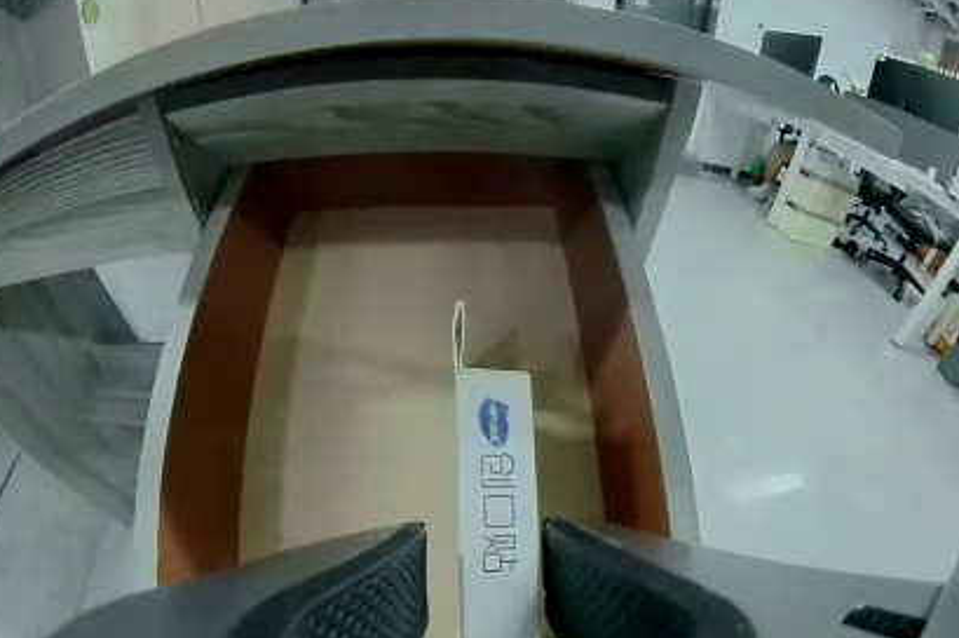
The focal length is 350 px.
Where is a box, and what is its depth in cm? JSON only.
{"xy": [495, 399], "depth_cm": 10.1}
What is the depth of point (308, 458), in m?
0.162
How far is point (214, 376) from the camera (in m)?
0.138
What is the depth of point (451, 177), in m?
0.206
